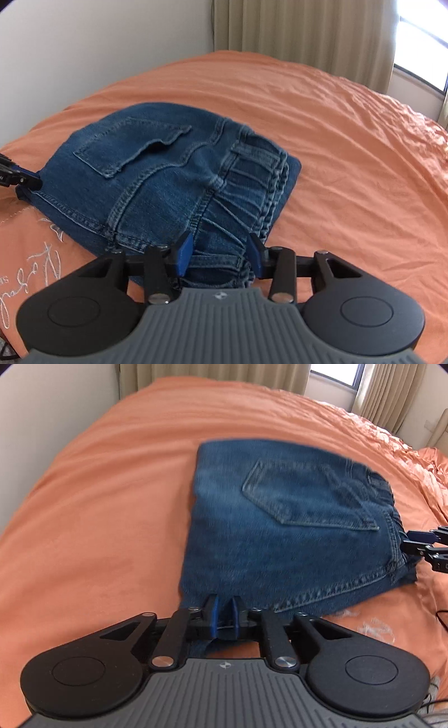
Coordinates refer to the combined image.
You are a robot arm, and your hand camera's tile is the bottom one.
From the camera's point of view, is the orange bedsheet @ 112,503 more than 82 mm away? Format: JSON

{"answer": true}

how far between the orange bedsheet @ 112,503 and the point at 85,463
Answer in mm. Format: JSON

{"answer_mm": 118}

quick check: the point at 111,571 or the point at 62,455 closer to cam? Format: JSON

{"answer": "point at 111,571"}

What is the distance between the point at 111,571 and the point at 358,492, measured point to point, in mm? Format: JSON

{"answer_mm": 298}

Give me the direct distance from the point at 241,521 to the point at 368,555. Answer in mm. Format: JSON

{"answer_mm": 134}

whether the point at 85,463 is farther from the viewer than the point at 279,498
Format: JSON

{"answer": true}

